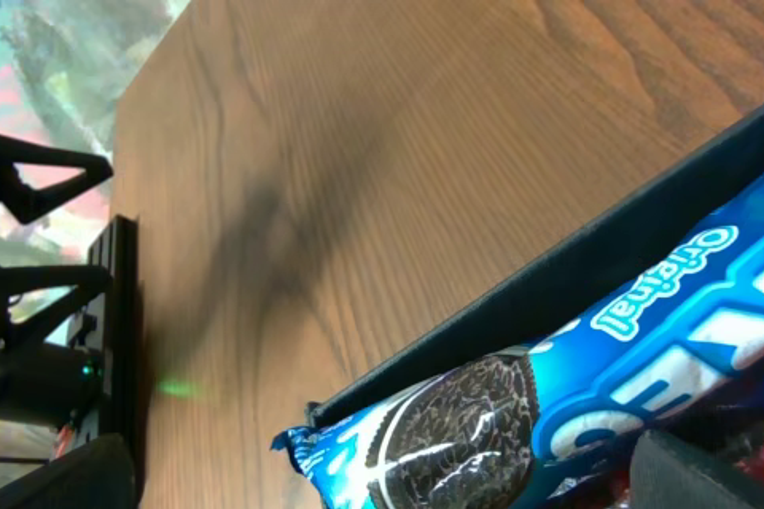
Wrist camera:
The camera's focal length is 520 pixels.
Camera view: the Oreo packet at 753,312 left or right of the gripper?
I'd say right.
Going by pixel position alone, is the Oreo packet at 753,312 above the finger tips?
Yes.
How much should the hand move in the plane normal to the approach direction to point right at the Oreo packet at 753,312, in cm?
It's 6.5 cm to the right and 3.0 cm up.
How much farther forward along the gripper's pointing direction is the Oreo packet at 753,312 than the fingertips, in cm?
That'd be 0.7 cm.
